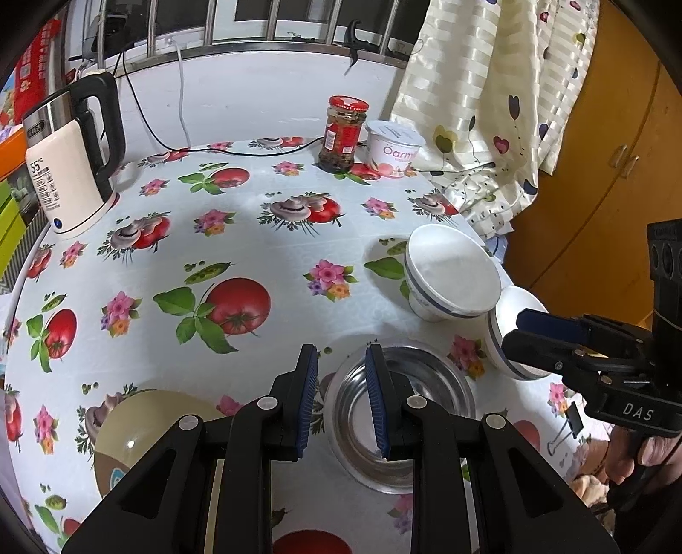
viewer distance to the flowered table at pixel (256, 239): 12.2 inches
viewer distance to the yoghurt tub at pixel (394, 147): 16.2 inches
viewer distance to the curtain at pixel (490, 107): 18.9 inches
